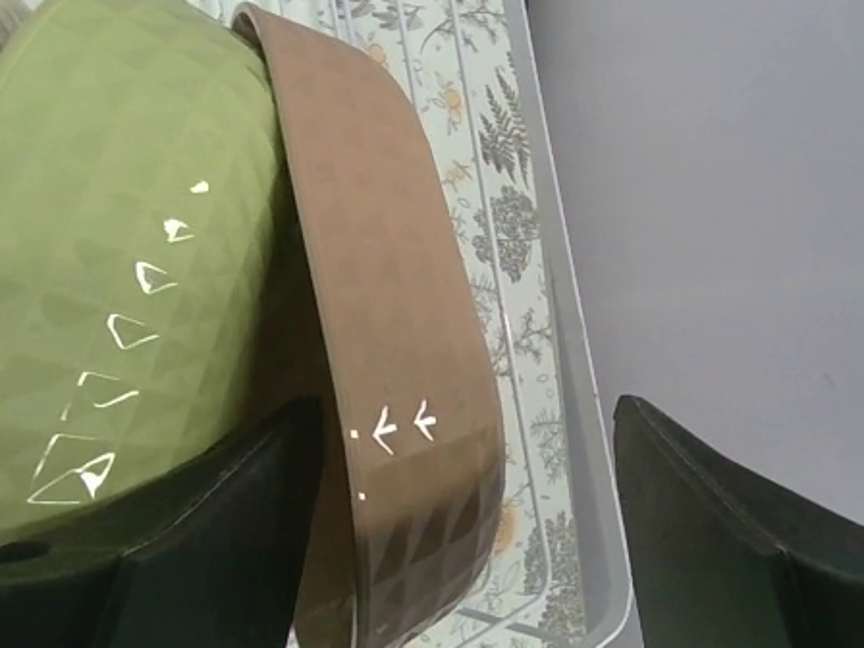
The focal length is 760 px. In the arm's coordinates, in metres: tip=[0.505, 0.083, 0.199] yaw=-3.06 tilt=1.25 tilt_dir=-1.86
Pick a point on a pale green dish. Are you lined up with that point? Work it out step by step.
Pale green dish: pixel (58, 299)
Going straight down, the gripper lands at: (97, 442)
Error right in the picture ≈ -0.075 m
Error up in the picture ≈ 0.011 m
Picture right, in the arm's axes = (cos(yaw), sin(yaw)) = (cos(-3.06), sin(-3.06)) = (-0.997, -0.082)
Picture up, in the arm's axes = (-sin(yaw), cos(yaw)) = (0.082, -0.997)
Move = error right × picture right + error up × picture up = -0.075 × (-0.997, -0.082) + 0.011 × (0.082, -0.997) = (0.076, -0.005) m
New position = tip + move = (0.505, 0.083) + (0.076, -0.005) = (0.581, 0.078) m
Length of the move = √(0.076² + (-0.005)²) = 0.076 m
Lined up (within 0.02 m)? 0.076 ≥ 0.02, so no
